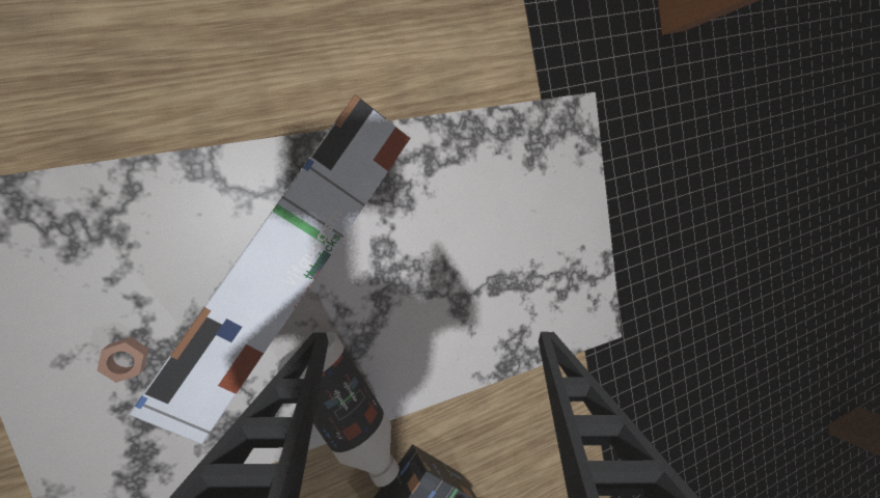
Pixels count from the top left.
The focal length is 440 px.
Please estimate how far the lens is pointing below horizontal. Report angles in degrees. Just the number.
69
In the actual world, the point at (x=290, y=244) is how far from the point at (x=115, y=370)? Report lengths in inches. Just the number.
9.8
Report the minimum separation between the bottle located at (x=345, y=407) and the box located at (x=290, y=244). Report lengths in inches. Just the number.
1.6
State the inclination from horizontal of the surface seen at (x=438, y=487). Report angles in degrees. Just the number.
1
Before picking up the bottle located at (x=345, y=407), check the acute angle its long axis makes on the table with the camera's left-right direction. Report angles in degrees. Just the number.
62
